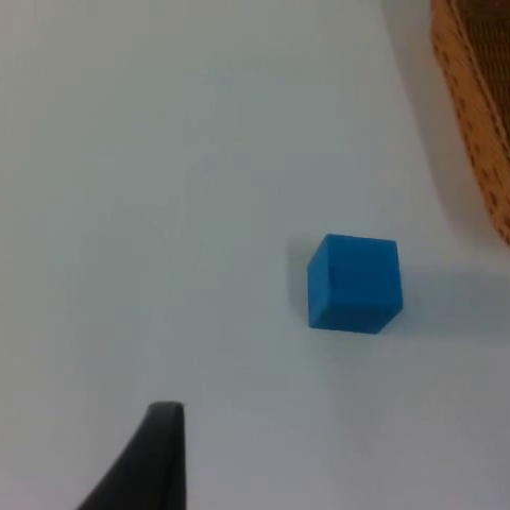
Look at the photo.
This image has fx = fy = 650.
In this photo, the way the wicker basket at 487,39 must go, left or right, to reach the blue cube at 354,271 is left.
Vertical direction in the photo, the blue cube at 354,271 to the wicker basket at 487,39: up.
